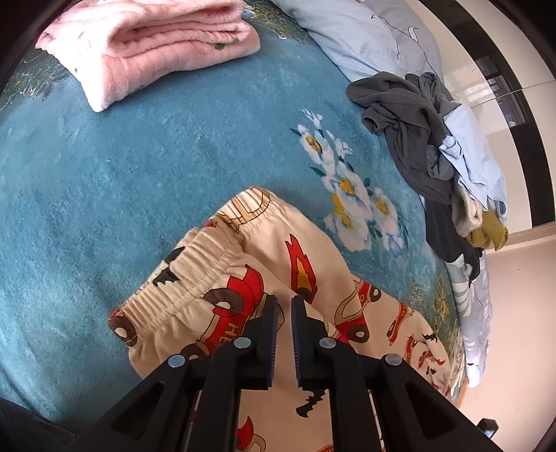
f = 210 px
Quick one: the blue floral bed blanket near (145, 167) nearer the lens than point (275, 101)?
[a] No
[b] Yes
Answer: [b] Yes
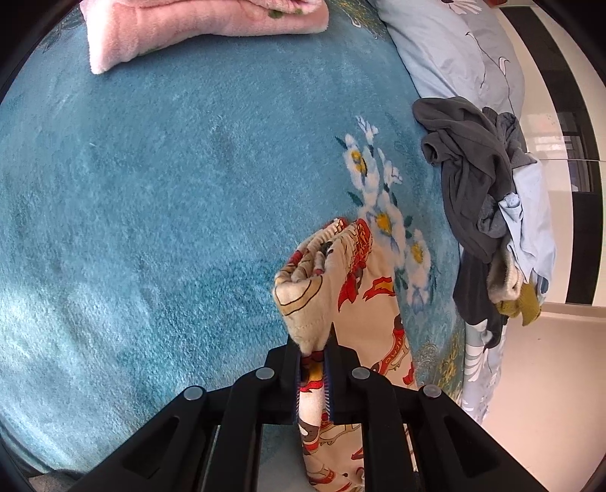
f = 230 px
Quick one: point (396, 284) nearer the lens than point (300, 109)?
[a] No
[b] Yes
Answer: [a] No
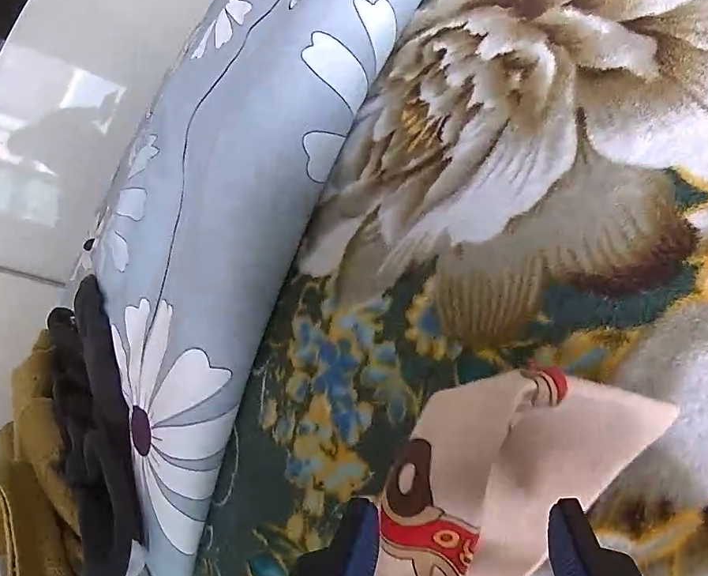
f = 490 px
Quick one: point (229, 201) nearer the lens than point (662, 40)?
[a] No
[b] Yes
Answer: [a] No
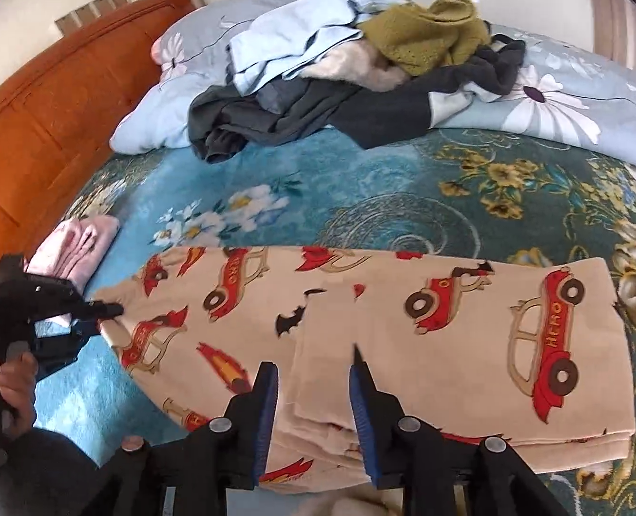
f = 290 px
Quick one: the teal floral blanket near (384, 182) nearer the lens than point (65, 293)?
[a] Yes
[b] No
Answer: [b] No
